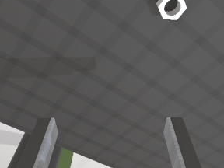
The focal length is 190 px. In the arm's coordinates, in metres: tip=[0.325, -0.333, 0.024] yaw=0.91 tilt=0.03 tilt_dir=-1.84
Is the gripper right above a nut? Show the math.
Nut: pixel (174, 11)
Going straight down, the gripper lands at: (114, 58)
Offset right in the image ≈ 0.048 m
Offset up in the image ≈ 0.049 m
Image right, in the arm's axes = (cos(yaw), sin(yaw)) = (cos(0.91), sin(0.91)) = (0.614, 0.790)
Image up, in the arm's axes = (-sin(yaw), cos(yaw)) = (-0.790, 0.614)
Move = offset right · image right + offset up · image up = 0.048 · (0.614, 0.790) + 0.049 · (-0.790, 0.614) = (-0.009, 0.068) m
Target = tip + move = (0.325, -0.333) + (-0.009, 0.068) = (0.316, -0.265) m
Length of the move = √((-0.009)² + 0.068²) = 0.069 m
Lined up (within 0.02 m)? 0.069 ≥ 0.02, so no
